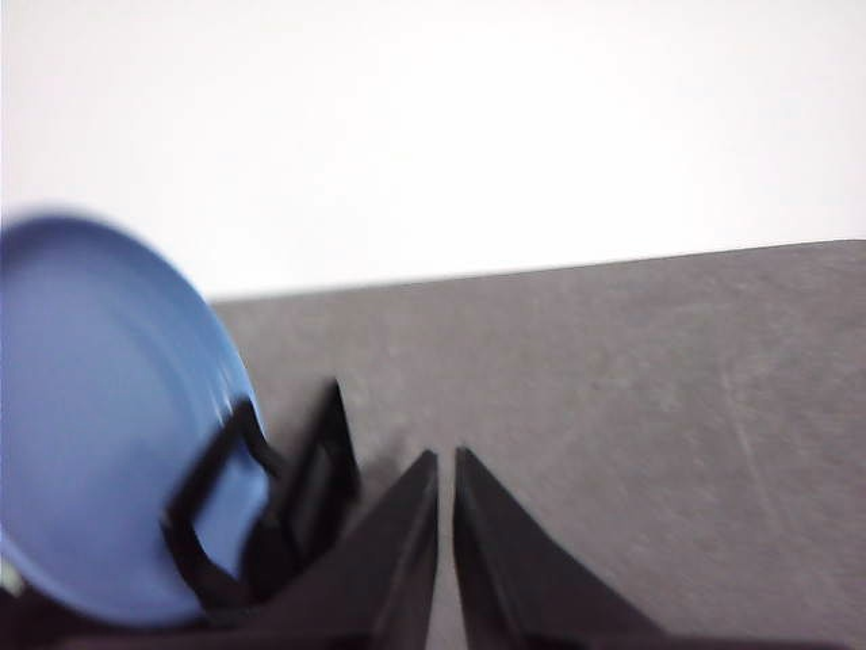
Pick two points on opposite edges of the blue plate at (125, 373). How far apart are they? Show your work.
Physical size ≈ 19.3 cm
Edges: (126, 236), (126, 623)
Size in the image = 623 − 236 = 387 px
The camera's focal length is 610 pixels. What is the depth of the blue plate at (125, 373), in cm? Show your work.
Depth = focal length × physical size ÷ size in the image = 610 × 19.3 ÷ 387 = 30.4 cm
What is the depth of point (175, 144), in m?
0.701
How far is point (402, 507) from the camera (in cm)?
9.5
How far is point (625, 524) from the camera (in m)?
0.334
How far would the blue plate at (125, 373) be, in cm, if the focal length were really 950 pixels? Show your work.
Depth = focal length × physical size ÷ size in the image = 950 × 19.3 ÷ 387 = 47.4 cm
